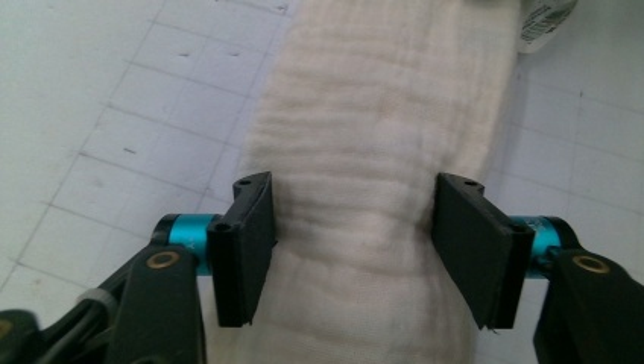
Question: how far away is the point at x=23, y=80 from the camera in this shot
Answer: roughly 0.123 metres

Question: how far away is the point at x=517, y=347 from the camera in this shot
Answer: roughly 0.100 metres

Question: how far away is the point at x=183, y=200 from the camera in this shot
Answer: roughly 0.112 metres

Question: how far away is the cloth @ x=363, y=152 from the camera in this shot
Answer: roughly 0.092 metres

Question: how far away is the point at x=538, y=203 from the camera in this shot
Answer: roughly 0.113 metres

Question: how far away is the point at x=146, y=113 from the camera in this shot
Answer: roughly 0.120 metres

